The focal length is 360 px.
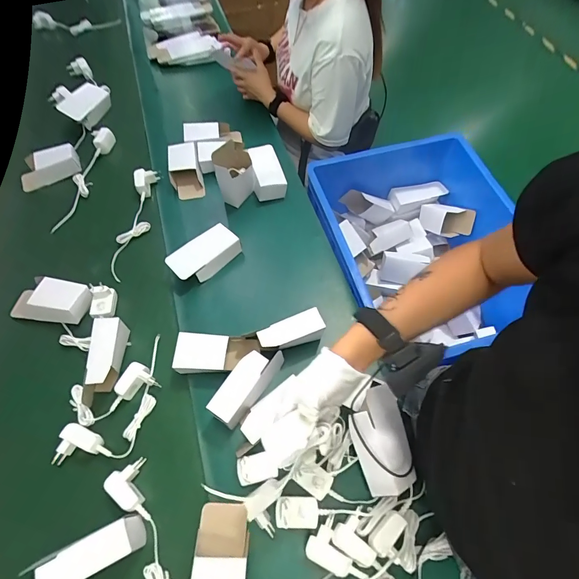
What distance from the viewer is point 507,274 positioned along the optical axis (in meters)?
0.373

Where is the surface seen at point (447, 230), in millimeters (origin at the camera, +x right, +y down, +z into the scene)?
(411, -153, 923)

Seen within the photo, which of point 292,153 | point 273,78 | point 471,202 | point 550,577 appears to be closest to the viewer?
point 550,577

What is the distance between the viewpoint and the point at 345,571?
18.64 inches

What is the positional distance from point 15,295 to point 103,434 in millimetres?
369

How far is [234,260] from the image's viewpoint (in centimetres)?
77.4

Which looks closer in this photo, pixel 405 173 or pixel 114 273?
pixel 114 273

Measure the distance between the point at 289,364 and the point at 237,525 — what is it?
0.839 feet

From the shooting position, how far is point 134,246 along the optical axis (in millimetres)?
789

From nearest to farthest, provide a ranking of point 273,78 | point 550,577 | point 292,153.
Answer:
point 550,577, point 273,78, point 292,153

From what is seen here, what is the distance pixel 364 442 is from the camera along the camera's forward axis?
516 mm

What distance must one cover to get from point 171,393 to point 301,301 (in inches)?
16.63

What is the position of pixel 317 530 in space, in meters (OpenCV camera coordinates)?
(0.039, 0.346, 0.509)

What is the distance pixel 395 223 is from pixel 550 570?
85.0 centimetres

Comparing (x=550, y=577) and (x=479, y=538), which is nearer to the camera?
(x=550, y=577)

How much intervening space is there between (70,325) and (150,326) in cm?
15.3

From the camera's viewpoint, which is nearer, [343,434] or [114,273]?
[343,434]

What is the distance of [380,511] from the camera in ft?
1.713

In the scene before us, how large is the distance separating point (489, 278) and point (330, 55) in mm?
658

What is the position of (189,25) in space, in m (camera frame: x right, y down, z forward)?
(-0.338, -0.896, 1.204)

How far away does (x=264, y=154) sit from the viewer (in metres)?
0.863

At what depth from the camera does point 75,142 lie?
934 millimetres

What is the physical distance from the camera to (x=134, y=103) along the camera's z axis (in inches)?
41.99
